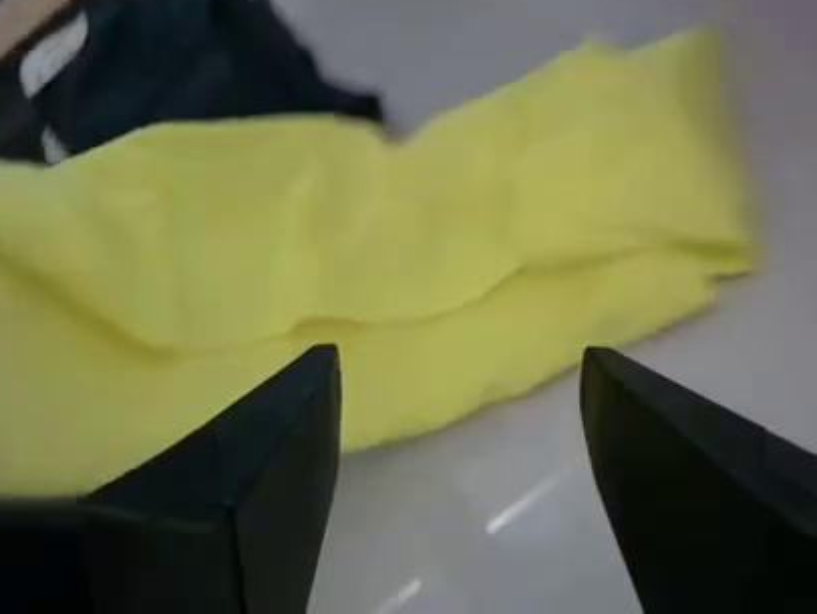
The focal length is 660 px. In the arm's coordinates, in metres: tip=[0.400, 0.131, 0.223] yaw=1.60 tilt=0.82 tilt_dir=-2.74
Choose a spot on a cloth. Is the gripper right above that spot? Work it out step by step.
Cloth: at (190, 53)
Spot straight below the gripper: (603, 467)
Gap right in the image ≈ -0.199 m
Gap up in the image ≈ 0.231 m
Image right, in the arm's axes = (cos(yaw), sin(yaw)) = (cos(1.60), sin(1.60)) = (-0.029, 1.000)
Image up, in the arm's axes = (-sin(yaw), cos(yaw)) = (-1.000, -0.029)
Move = gap right · image right + gap up · image up = -0.199 · (-0.029, 1.000) + 0.231 · (-1.000, -0.029) = (-0.225, -0.206) m
New position = tip + move = (0.400, 0.131) + (-0.225, -0.206) = (0.175, -0.075) m
Length of the move = √((-0.225)² + (-0.206)²) = 0.305 m
Lined up (within 0.02 m)? 0.305 ≥ 0.02, so no
